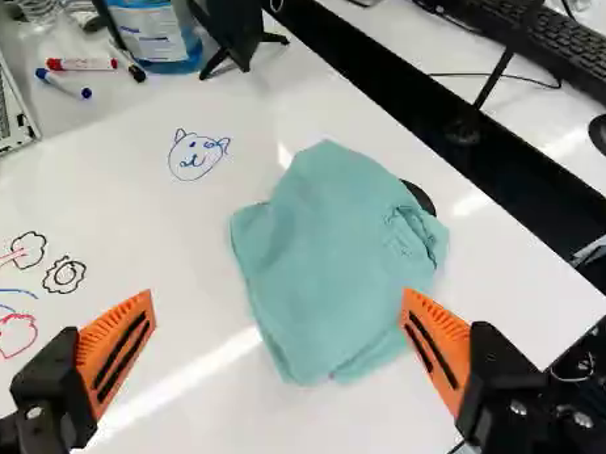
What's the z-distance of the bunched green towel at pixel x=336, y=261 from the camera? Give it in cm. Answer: About 28.3 cm
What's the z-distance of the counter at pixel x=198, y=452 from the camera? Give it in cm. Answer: About 25.0 cm
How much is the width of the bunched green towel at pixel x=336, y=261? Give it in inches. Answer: About 7.9 in
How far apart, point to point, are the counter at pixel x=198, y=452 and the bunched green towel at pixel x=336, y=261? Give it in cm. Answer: About 19.3 cm
